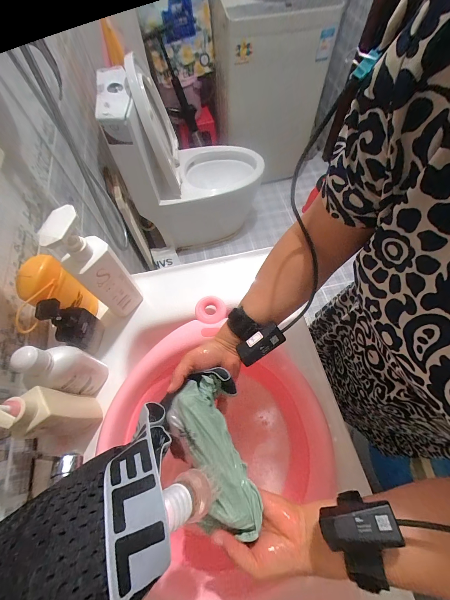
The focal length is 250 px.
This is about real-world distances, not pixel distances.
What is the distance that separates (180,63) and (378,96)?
1.507 metres

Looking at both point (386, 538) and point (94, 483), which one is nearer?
point (94, 483)

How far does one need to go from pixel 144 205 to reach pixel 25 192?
27.42 inches

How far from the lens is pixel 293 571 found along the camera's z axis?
27.6cm

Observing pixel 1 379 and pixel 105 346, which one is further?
pixel 105 346

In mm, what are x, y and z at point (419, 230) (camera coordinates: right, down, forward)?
(158, -56, 206)

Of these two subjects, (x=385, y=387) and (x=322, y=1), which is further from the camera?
(x=322, y=1)

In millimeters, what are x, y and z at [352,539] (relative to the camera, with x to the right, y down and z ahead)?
(120, 226, 238)

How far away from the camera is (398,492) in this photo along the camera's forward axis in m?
0.285

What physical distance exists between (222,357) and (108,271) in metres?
0.232

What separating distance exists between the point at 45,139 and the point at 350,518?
0.935 metres

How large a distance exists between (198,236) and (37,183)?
1001mm

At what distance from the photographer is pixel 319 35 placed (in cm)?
105.0

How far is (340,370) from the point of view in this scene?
1.912 feet

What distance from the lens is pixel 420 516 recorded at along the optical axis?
255 mm

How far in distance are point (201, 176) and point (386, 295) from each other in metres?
1.288

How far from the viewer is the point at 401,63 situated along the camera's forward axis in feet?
0.563

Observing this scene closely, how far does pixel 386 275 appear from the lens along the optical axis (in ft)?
0.815

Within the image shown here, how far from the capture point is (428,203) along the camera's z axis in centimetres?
19.0

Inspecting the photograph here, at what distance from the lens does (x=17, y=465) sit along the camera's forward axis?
1.182 feet

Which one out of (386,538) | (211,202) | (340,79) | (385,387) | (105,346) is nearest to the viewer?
(386,538)

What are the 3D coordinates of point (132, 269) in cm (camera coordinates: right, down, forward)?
(-45.9, -15.0, 125.1)

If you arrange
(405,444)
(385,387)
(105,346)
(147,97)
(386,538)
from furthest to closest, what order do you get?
(147,97) → (405,444) → (105,346) → (385,387) → (386,538)
